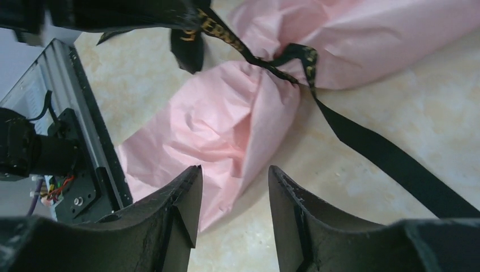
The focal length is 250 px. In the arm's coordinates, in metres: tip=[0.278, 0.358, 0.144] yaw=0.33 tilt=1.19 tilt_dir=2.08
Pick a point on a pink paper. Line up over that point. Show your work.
Pink paper: pixel (221, 126)
Spot straight below the gripper: (285, 187)
Gap right in the image ≈ -0.050 m
Gap up in the image ≈ 0.060 m
Image right, in the arm's axes = (cos(yaw), sin(yaw)) = (cos(0.33), sin(0.33)) = (0.946, 0.324)
Image up, in the arm's axes = (-sin(yaw), cos(yaw)) = (-0.324, 0.946)
Move = gap right × image right + gap up × image up = -0.050 × (0.946, 0.324) + 0.060 × (-0.324, 0.946) = (-0.067, 0.041) m
Goal = tip + move = (0.278, 0.358) + (-0.067, 0.041) = (0.211, 0.399) m
Length of the move = √((-0.067)² + 0.041²) = 0.079 m
Lined up before moving (within 0.02 m)? 0.079 ≥ 0.02, so no
